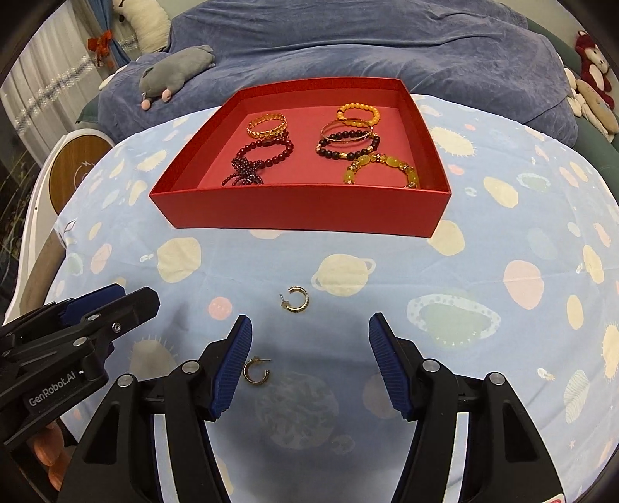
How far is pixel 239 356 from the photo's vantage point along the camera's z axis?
0.317 ft

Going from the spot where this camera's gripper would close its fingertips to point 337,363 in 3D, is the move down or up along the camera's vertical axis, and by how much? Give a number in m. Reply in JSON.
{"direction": "down", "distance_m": 0.027}

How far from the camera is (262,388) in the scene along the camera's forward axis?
13.5cm

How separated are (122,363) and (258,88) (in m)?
0.38

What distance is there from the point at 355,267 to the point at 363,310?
0.03 m

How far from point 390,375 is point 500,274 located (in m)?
0.14

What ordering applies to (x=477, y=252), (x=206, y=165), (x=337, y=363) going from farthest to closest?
(x=206, y=165)
(x=477, y=252)
(x=337, y=363)

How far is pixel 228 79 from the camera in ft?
2.23

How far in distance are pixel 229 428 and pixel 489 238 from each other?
0.24 metres

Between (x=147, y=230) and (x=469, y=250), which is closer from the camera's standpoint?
(x=469, y=250)

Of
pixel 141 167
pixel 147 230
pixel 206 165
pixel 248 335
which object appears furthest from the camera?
pixel 141 167

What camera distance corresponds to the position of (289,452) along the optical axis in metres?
0.11

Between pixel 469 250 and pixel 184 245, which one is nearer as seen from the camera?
pixel 469 250

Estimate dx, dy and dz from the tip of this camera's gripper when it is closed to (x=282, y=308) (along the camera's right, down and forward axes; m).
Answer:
(-0.020, -0.003, 0.031)

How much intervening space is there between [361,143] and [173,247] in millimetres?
225

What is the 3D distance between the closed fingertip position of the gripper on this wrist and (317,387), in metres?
0.04

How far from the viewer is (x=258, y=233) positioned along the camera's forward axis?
0.20m

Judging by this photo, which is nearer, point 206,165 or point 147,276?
point 147,276

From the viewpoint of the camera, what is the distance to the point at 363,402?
122mm

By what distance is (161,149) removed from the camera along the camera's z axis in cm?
33.4

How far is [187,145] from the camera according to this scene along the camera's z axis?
0.696 ft

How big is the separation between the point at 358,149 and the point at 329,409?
242mm

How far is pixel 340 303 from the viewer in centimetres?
15.7

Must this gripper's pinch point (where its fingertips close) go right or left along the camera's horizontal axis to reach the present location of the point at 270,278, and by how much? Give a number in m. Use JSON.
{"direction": "left", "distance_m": 0.031}

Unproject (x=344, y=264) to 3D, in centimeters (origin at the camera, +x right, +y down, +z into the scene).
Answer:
(2.4, 0.3, 17.0)

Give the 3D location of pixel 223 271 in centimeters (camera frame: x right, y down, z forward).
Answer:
(-7.0, 0.9, 18.2)

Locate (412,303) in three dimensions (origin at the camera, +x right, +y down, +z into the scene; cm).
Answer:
(6.8, 2.9, 14.9)
